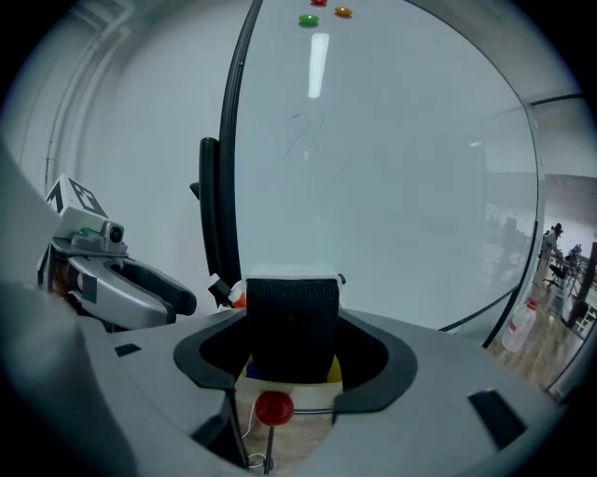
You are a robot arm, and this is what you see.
**Question:** What is the direct line distance between the spot at pixel <309, 262> and the black eraser at <291, 312>? Write numbers in words.
**Answer:** three inches

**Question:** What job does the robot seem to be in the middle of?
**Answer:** It seems to be wiping a whiteboard with an eraser held in its gripper.

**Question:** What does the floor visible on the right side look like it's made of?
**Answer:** Wood or wood-look flooring

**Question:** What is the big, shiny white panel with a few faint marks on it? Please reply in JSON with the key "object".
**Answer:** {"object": "whiteboard"}

**Question:** Guess how far the black eraser at <291, 312> is from the lens. Write numbers in words.
**Answer:** three inches

